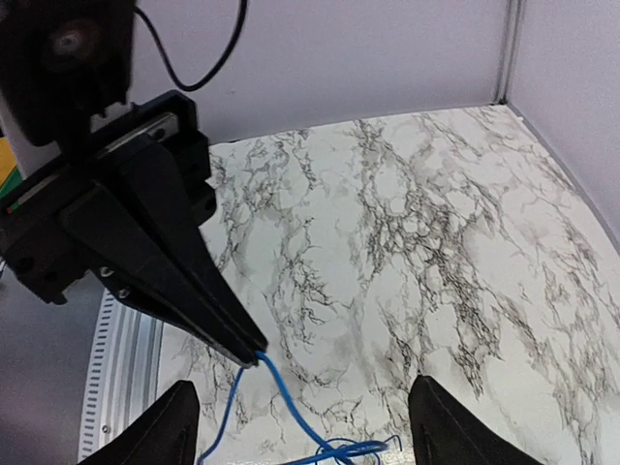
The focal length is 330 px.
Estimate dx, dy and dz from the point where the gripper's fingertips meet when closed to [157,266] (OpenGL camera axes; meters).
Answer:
(-0.046, 0.040, -0.004)

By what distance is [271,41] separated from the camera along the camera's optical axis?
0.581 meters

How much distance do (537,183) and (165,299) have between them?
0.597 meters

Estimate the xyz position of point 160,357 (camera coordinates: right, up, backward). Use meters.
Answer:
(-0.187, -0.169, -0.393)

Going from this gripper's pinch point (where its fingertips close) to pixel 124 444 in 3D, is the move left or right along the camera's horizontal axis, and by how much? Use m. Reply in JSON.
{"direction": "left", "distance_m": 0.041}

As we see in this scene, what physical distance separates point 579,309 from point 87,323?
72.7 centimetres

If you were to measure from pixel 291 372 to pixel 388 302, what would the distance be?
0.146 metres

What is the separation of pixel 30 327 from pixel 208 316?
0.607 meters

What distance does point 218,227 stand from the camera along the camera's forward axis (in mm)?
525

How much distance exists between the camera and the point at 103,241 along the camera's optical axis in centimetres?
9.2

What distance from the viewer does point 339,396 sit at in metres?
0.336

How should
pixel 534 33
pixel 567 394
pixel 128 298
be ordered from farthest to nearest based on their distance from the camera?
pixel 534 33
pixel 567 394
pixel 128 298

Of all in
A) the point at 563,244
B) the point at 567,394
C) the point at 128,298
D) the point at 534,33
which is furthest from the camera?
the point at 534,33

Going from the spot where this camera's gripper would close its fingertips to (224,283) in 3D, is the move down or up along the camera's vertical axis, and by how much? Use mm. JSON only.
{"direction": "up", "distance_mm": 34}

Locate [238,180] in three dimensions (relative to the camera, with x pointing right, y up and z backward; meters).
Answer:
(-0.114, 0.089, -0.592)

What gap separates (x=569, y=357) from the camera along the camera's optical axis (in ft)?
0.981

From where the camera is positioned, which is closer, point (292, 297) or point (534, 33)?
point (292, 297)

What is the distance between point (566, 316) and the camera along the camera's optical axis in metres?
0.332

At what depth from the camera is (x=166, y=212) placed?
0.104 m

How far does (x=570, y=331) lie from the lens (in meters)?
0.318

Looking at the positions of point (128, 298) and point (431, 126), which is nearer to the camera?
point (128, 298)

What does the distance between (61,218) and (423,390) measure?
0.408ft

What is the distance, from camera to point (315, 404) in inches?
13.19

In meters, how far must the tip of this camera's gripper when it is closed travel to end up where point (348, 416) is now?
0.276

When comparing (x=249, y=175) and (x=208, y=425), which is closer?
(x=208, y=425)

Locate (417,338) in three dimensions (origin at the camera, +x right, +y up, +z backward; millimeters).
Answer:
(135, -127, -363)

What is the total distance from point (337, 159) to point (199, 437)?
48.4cm
